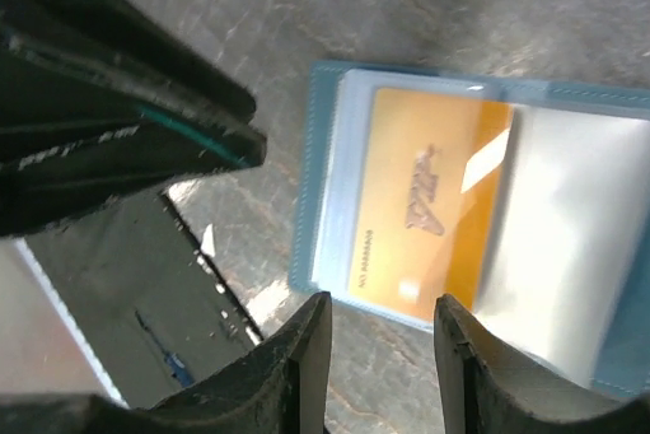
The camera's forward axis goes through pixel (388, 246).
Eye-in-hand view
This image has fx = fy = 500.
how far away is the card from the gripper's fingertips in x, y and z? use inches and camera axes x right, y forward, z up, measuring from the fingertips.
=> (0.5, 1.7, 1.2)
